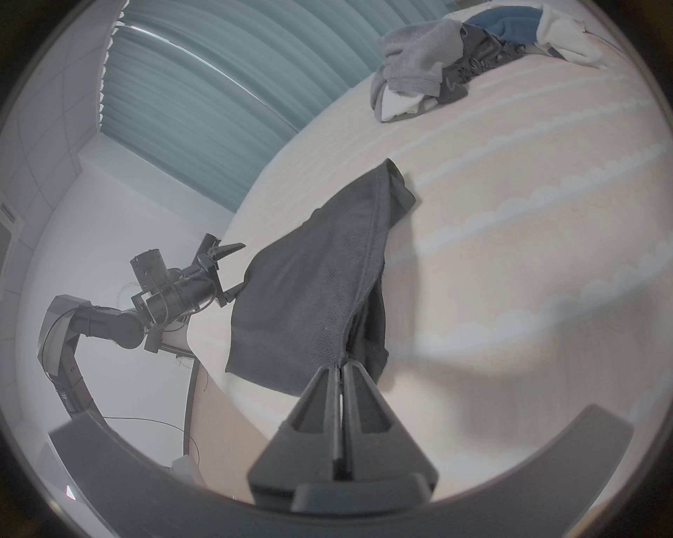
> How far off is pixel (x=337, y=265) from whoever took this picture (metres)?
It's roughly 0.169 m from the lens.
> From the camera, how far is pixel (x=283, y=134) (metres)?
1.377 m from the camera.
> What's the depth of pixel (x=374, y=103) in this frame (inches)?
Somewhere near 12.1 in.
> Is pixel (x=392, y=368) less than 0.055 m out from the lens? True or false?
False
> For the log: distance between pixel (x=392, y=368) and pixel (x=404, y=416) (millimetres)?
Looks like 33 mm.
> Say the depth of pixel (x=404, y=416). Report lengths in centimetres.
About 9.2 cm from the camera.
